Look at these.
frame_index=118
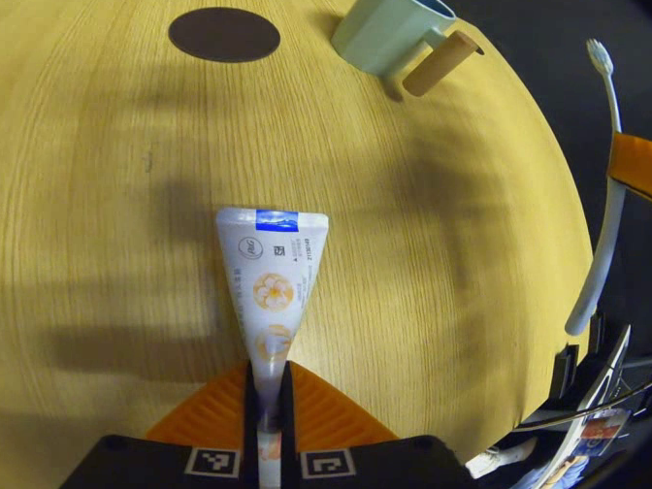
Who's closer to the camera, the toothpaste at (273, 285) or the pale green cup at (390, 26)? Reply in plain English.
The toothpaste is nearer.
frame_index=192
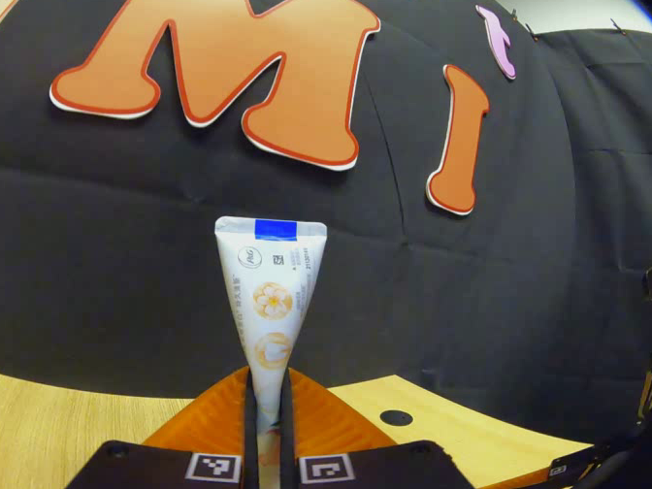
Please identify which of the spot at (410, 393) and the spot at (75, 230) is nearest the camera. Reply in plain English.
The spot at (75, 230) is nearer the lens.
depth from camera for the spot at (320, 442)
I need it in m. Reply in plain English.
It's about 0.08 metres away.
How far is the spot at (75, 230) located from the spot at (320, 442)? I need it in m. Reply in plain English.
It comes to 0.33 metres.
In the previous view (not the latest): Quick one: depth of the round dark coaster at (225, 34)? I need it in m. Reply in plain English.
It's about 0.21 metres away.
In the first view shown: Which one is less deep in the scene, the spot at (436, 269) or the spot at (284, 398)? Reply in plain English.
The spot at (284, 398) is closer.
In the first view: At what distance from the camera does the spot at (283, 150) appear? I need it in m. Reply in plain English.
Its depth is about 0.21 metres.
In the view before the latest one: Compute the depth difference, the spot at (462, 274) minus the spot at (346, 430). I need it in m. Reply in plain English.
0.17 metres.
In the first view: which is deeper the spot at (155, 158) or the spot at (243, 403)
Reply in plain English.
That's the spot at (155, 158).
